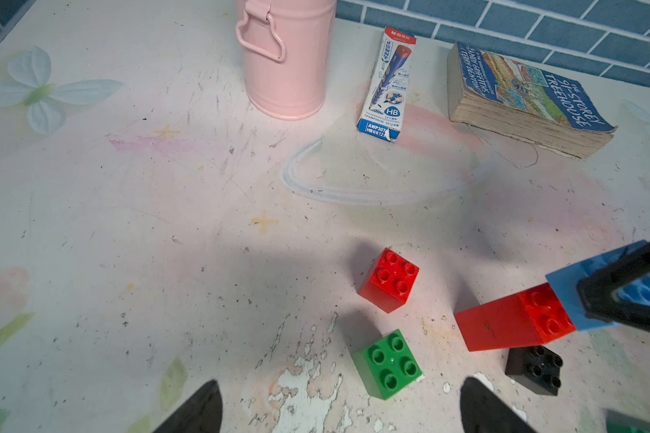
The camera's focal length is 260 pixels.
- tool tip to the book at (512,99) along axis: 30.5 cm
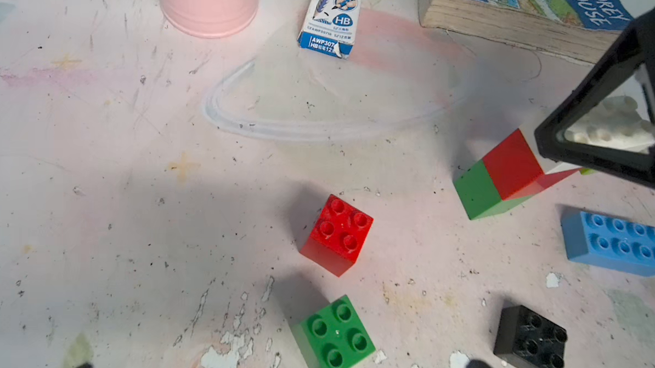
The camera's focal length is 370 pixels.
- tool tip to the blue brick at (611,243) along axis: 15.4 cm
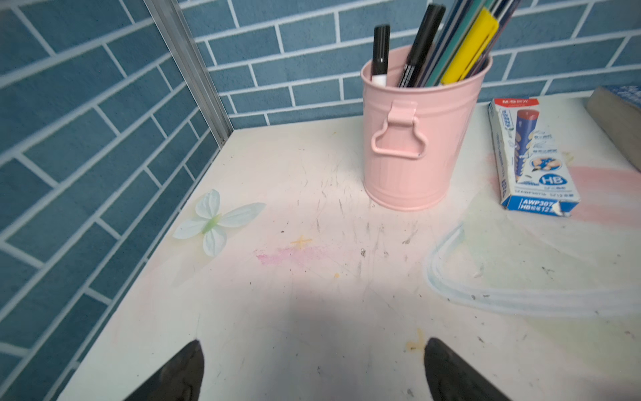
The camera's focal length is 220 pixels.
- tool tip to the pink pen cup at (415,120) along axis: 12.0 cm
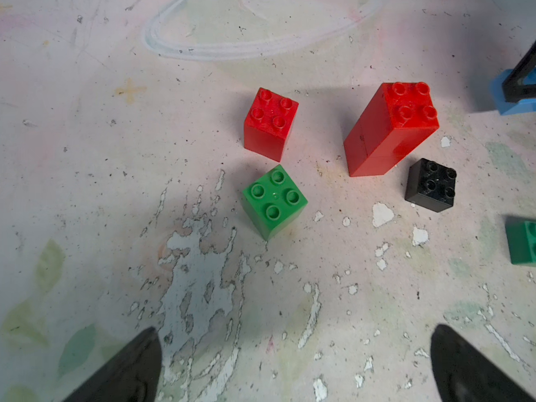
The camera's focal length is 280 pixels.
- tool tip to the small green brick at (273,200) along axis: 9.1 cm
